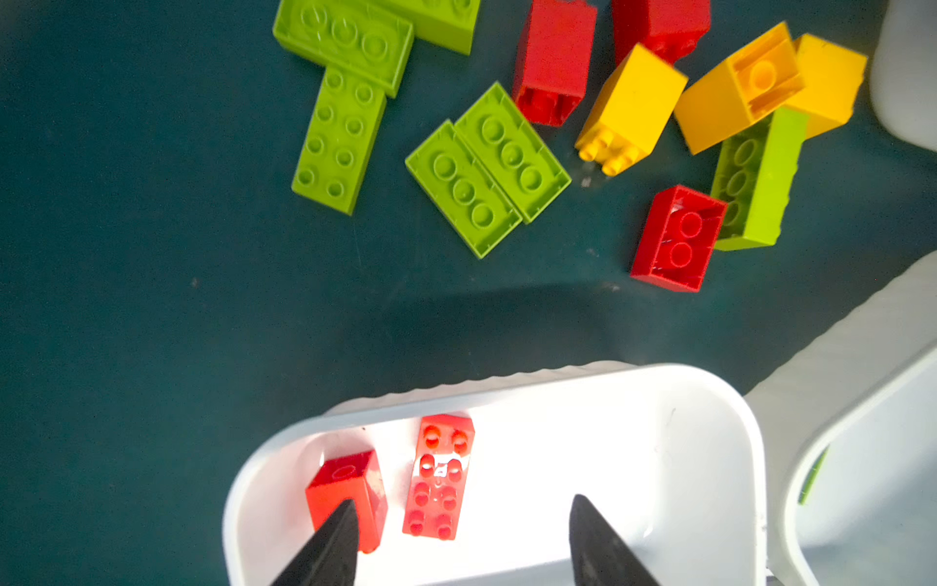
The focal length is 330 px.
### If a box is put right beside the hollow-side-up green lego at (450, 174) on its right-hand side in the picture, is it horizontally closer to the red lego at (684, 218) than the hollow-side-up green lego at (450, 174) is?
yes

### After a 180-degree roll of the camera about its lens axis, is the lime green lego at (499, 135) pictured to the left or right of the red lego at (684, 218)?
right

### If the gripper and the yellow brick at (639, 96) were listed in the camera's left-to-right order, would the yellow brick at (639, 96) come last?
yes

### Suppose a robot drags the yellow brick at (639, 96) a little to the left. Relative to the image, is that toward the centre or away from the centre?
toward the centre

